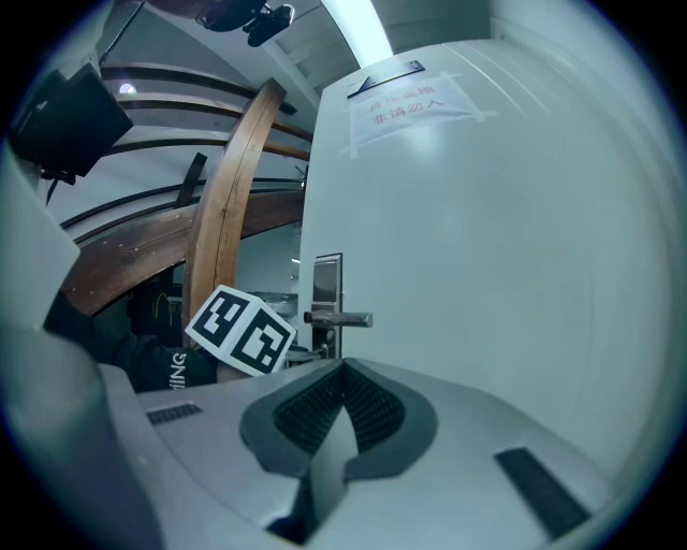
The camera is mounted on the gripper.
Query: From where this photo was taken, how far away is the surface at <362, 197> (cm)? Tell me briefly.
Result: From the viewpoint of this photo, the surface at <362, 197> is 31.3cm away.
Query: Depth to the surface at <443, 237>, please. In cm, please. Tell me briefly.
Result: The distance from the camera to the surface at <443, 237> is 22.6cm.
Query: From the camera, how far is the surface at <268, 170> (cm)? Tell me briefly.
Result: Measured from the camera, the surface at <268, 170> is 216.8cm away.
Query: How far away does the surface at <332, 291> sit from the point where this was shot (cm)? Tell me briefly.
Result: Seen from the camera, the surface at <332, 291> lies at a depth of 31.3cm.
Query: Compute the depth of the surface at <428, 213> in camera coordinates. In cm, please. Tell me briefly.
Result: The distance from the camera to the surface at <428, 213> is 24.1cm.
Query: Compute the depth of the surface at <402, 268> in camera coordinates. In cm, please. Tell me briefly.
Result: In this image, the depth of the surface at <402, 268> is roughly 25.6cm.
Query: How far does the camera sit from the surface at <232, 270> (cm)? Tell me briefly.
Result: The estimated depth of the surface at <232, 270> from the camera is 48.8cm.
